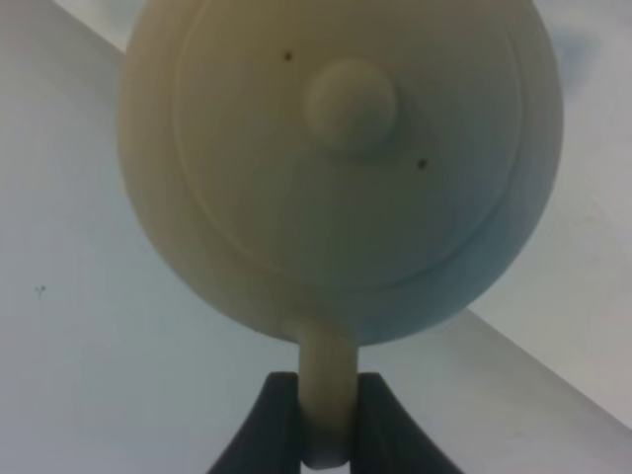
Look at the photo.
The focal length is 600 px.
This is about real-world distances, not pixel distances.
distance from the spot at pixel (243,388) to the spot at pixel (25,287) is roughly 0.131 m
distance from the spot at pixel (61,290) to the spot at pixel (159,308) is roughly 0.051 m
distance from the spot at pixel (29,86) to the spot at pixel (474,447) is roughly 0.327 m
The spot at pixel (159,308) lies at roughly 0.332 m from the camera.
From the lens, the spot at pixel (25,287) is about 0.319 m away.
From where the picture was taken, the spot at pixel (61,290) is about 0.322 m away.
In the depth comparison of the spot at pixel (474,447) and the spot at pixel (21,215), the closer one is the spot at pixel (21,215).
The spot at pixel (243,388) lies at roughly 0.351 m from the camera.
